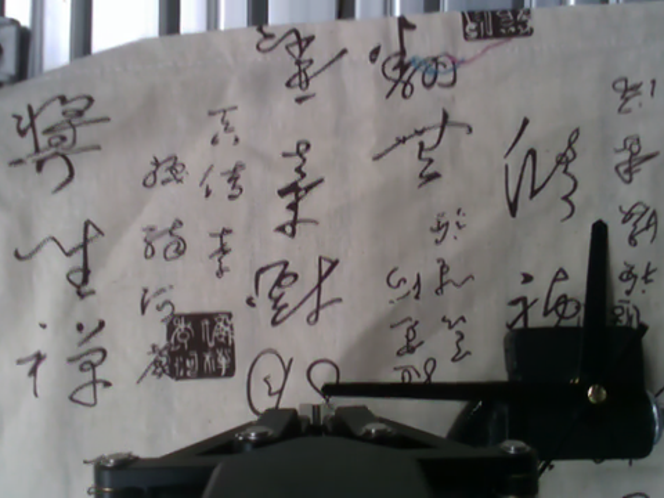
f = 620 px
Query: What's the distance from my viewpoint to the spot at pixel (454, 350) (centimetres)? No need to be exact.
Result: Its depth is about 28 cm.
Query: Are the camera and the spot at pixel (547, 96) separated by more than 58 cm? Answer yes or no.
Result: No.
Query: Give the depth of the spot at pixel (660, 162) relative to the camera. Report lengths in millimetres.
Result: Depth: 279 mm.
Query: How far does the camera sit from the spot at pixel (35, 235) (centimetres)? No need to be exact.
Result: It's roughly 27 cm from the lens.
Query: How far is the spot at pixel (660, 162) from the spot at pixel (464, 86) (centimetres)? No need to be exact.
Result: They're about 9 cm apart.
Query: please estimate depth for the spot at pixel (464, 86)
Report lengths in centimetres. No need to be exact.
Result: Maybe 28 cm.
